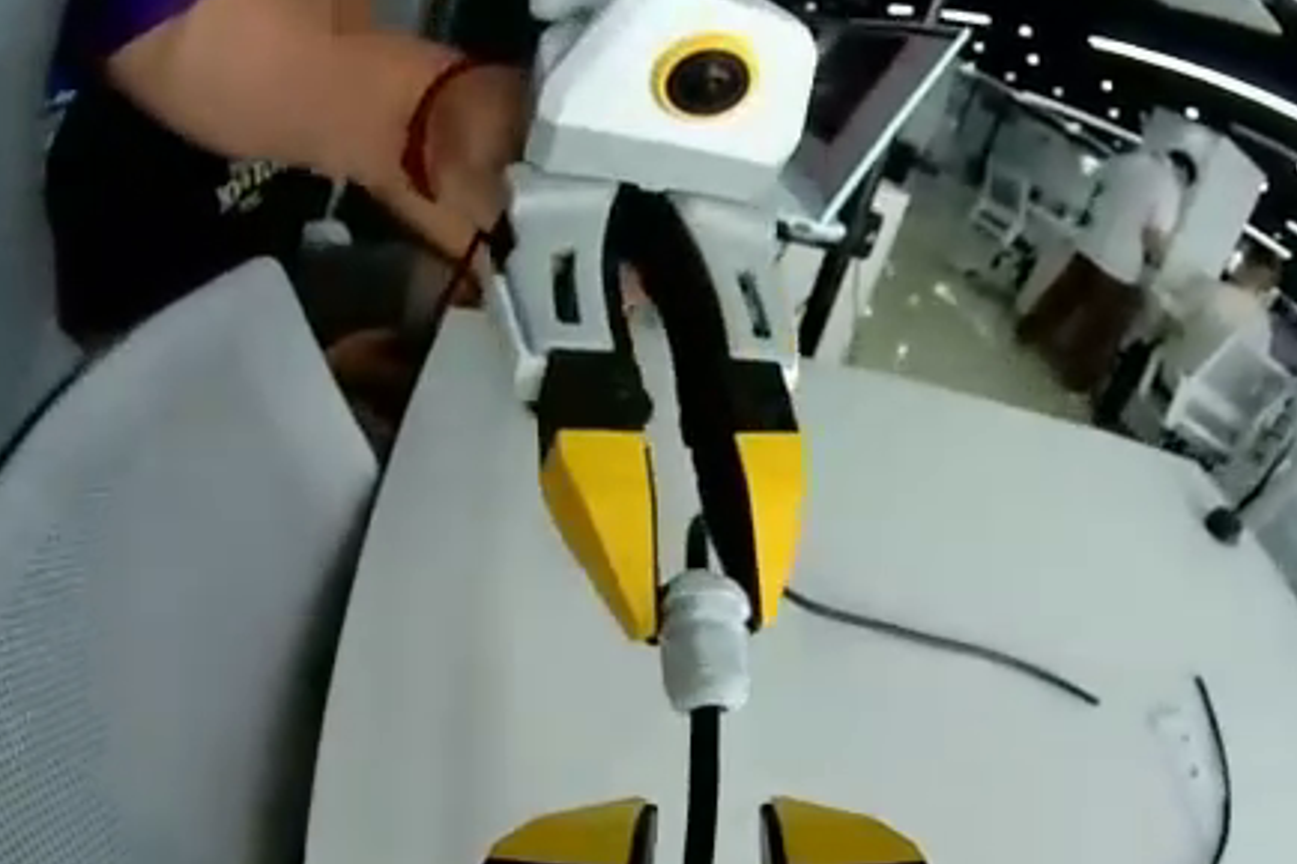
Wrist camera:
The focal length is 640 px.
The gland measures 19 millimeters across.
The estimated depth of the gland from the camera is 128 millimeters.
